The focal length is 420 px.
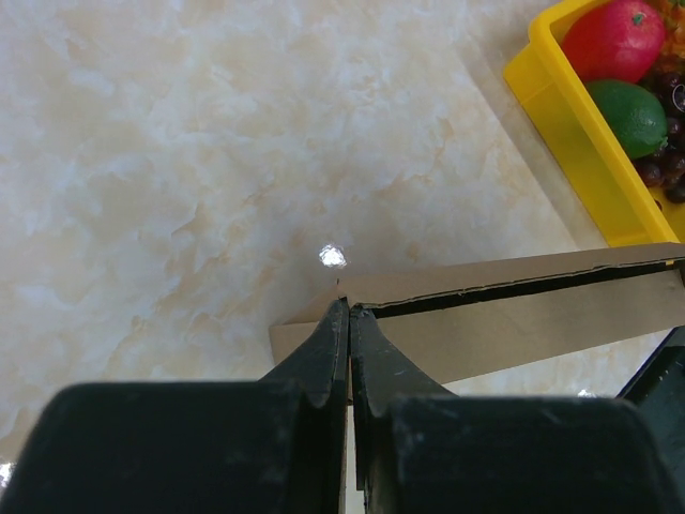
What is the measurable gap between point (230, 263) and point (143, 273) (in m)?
0.052

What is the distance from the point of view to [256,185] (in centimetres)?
28.6

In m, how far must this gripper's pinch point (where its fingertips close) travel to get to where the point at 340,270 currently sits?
0.148

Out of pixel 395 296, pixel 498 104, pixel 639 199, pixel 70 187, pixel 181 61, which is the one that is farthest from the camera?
pixel 498 104

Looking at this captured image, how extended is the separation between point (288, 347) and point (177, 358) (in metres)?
0.067

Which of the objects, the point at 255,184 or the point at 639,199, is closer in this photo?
the point at 255,184

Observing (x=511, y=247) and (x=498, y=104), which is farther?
(x=498, y=104)

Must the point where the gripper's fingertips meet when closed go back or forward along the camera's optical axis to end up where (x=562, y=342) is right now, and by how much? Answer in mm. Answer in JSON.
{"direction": "forward", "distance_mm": 35}

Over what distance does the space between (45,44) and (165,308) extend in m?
0.179

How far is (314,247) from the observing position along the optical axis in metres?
0.293

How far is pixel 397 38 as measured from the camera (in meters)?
0.348

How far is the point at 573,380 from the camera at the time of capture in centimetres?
35.0

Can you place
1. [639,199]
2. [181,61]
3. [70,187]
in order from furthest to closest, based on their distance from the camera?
[639,199]
[181,61]
[70,187]

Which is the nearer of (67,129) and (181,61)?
(67,129)

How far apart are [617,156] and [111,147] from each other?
0.364m

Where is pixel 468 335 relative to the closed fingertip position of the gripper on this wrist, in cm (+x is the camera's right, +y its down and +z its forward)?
(4.7, 1.2, 1.7)

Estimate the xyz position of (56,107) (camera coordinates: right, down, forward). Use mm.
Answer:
(-177, -91, 251)

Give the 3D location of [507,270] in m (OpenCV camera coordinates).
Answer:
(0.069, 0.005, 0.180)

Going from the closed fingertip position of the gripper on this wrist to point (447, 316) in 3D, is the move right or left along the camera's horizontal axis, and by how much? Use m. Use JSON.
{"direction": "right", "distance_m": 0.038}

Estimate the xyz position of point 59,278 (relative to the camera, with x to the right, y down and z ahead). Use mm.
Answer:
(-165, 12, 237)

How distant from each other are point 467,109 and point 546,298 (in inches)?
9.10

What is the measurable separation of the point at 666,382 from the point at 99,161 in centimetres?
49.7

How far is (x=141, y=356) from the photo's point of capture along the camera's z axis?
245 millimetres

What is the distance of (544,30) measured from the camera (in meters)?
0.320

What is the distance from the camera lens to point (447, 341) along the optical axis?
16.3cm

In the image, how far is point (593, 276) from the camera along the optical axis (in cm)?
20.1

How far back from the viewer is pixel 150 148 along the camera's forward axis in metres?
0.266
